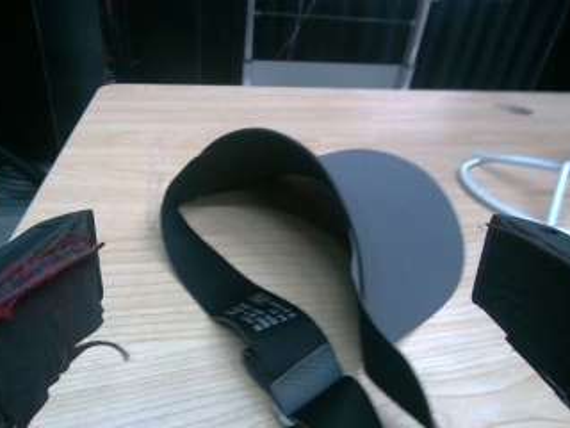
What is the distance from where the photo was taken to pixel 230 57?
203.2 centimetres

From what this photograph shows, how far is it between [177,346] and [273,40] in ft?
6.822

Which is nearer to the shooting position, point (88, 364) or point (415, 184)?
point (88, 364)

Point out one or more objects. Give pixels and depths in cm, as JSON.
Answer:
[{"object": "black strap", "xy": [248, 302], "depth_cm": 18.2}]

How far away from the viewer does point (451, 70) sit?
2370mm

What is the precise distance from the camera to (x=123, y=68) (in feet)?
5.675

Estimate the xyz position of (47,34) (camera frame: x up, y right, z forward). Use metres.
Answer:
(0.603, -0.800, 1.221)

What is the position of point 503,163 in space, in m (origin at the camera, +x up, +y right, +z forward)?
(0.047, 0.202, 0.378)

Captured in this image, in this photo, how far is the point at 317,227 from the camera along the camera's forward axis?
0.255 metres

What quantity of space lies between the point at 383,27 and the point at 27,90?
1.733 meters

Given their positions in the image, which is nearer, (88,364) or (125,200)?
(88,364)

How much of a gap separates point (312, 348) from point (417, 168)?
0.168 metres

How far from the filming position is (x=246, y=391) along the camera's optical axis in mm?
151

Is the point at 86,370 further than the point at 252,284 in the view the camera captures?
No

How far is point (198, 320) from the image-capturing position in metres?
0.178

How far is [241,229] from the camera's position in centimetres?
24.2

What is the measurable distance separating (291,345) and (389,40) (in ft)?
7.469

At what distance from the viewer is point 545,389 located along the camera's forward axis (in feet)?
0.559
